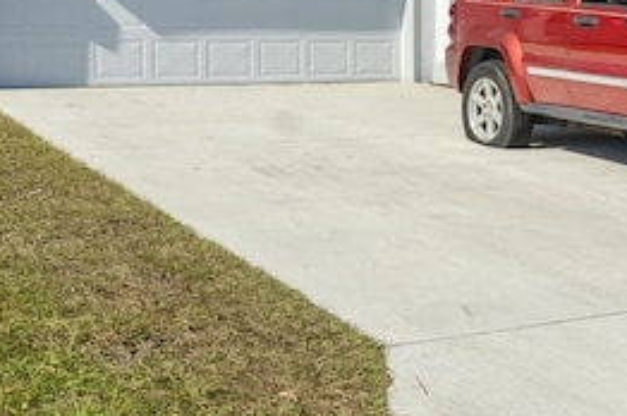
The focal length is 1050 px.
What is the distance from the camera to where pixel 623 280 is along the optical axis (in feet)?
17.4

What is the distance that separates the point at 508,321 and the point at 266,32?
10511 millimetres

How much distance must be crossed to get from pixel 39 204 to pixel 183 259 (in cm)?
165

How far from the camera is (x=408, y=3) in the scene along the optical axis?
602 inches

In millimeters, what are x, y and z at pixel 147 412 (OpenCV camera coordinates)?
(-530, 659, 3642)

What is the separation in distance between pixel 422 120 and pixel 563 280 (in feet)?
19.7

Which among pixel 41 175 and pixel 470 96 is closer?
pixel 41 175

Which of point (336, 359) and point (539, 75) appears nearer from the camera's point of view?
point (336, 359)

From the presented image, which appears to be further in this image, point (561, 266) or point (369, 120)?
point (369, 120)

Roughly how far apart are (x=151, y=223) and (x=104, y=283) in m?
1.30

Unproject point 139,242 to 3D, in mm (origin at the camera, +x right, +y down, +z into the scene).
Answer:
(-921, 176, 5919)

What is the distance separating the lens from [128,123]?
10684 millimetres

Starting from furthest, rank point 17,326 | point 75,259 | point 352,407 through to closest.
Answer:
1. point 75,259
2. point 17,326
3. point 352,407

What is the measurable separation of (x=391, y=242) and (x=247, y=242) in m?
0.81

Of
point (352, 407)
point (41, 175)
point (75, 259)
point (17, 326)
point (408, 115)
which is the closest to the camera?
point (352, 407)

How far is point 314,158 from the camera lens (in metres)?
8.77

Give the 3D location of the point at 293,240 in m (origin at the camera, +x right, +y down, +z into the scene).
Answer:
(-0.11, 0.18, 6.10)

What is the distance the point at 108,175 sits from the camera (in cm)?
794

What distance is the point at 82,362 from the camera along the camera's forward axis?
13.4 ft

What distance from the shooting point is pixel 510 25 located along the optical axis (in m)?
8.78

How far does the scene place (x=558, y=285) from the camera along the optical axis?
17.2 feet

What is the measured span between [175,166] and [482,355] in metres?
4.53

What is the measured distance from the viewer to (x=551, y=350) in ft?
14.2
